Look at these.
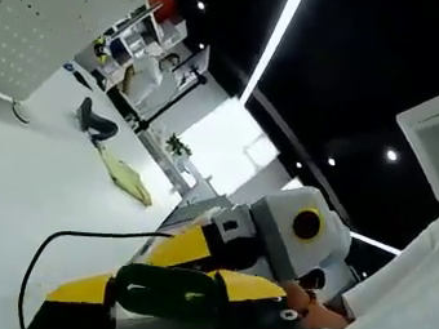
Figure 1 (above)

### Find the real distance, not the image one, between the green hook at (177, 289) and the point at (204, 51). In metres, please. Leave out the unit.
2.11

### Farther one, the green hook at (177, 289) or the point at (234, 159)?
point at (234, 159)

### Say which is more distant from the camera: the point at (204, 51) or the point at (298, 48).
point at (298, 48)

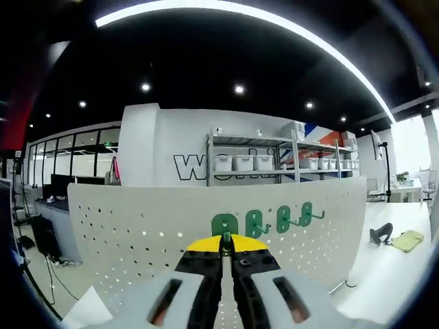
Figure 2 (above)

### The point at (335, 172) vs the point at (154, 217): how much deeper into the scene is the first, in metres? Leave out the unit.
2.65

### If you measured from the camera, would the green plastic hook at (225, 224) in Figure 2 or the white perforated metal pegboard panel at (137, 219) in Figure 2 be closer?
green plastic hook

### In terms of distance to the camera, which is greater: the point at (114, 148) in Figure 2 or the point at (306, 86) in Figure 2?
point at (114, 148) in Figure 2

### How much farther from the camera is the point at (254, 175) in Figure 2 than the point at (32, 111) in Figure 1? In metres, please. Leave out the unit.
2.27

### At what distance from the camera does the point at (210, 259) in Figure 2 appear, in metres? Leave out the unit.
0.07

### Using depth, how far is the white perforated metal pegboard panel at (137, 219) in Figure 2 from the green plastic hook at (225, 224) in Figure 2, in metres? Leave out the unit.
0.13

